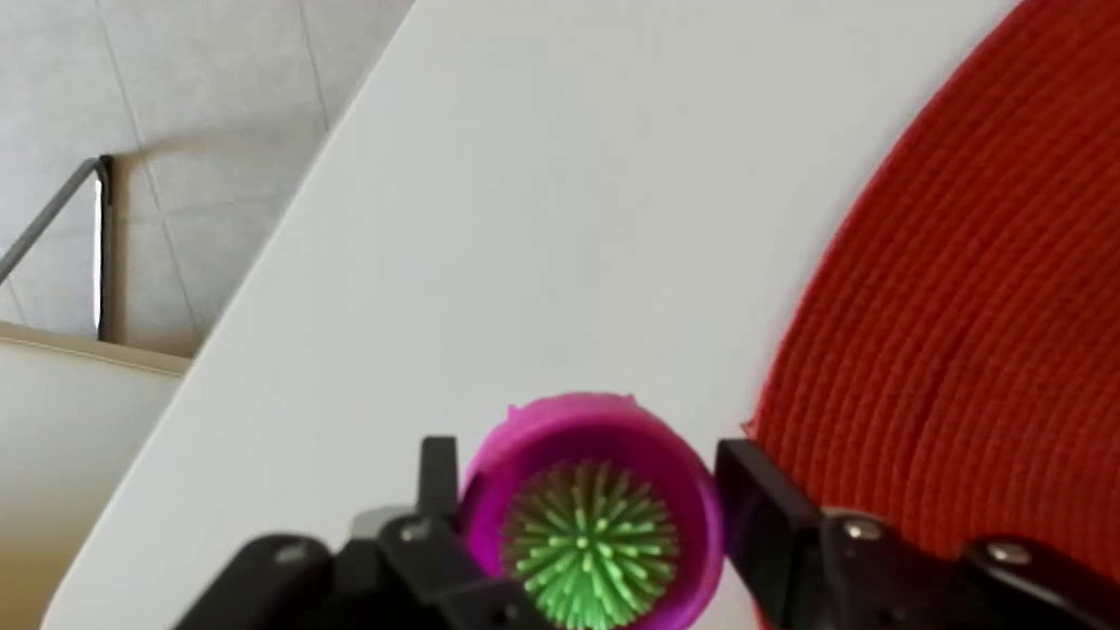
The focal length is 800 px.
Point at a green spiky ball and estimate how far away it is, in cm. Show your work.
Location: (591, 546)
Endpoints: (533, 476), (649, 610)
Apparent span = sqrt((649 - 533)^2 + (610 - 476)^2) = 177 px
Physical span ≈ 3.7 cm
Distance from the camera = focal length * physical span / apparent span = 800 * 3.7 / 177 = 16.7 cm
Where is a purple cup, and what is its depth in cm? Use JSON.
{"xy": [581, 426], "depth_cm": 16.5}
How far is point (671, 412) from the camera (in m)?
0.245
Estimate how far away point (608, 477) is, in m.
0.168
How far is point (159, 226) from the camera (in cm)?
100.3
